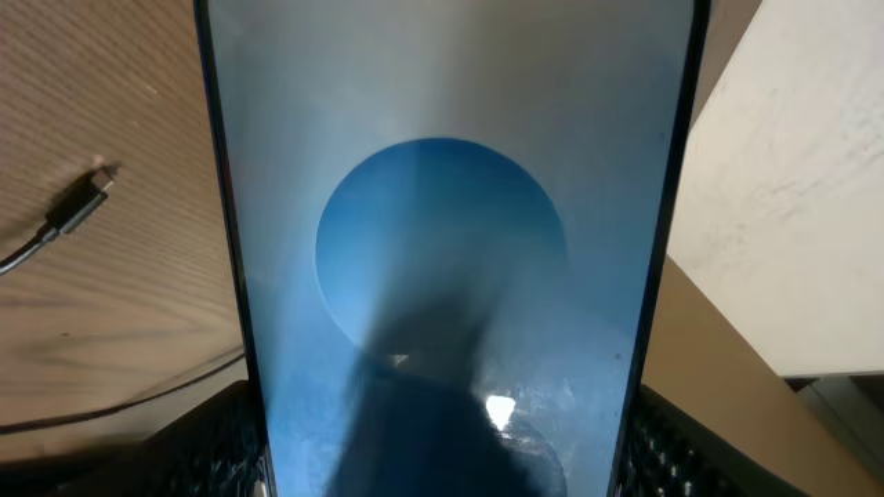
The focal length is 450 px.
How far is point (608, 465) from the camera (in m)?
0.089
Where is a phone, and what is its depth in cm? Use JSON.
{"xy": [449, 133], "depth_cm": 6.9}
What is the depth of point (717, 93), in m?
0.507
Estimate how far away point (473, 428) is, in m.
0.090
